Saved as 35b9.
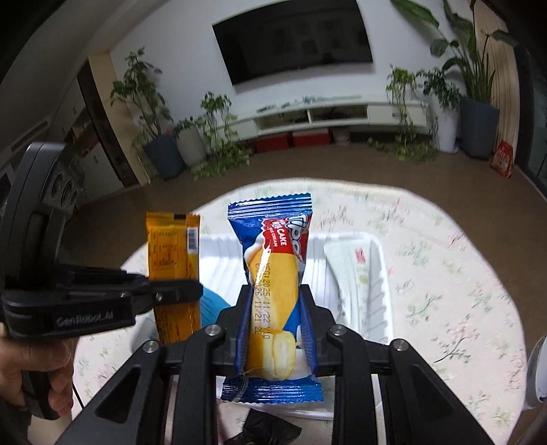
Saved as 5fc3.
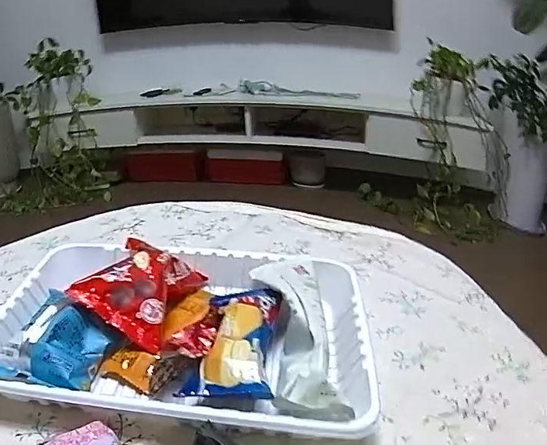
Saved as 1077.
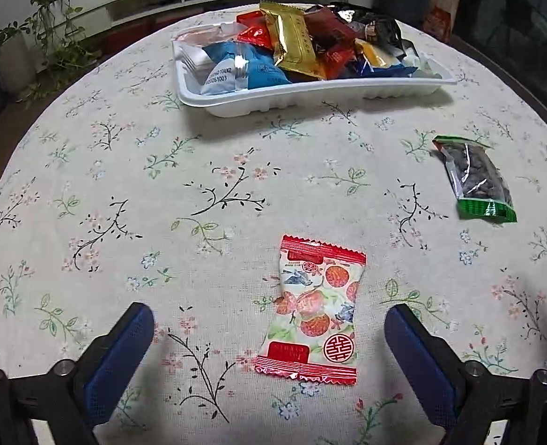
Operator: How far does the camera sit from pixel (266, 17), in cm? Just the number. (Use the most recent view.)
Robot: 21.7
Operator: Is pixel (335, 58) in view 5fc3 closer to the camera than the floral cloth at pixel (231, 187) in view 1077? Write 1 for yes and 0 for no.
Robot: 0
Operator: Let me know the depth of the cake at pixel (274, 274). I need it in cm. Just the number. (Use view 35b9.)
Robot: 11.6
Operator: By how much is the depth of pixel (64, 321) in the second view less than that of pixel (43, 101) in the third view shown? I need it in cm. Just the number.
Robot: 92.4
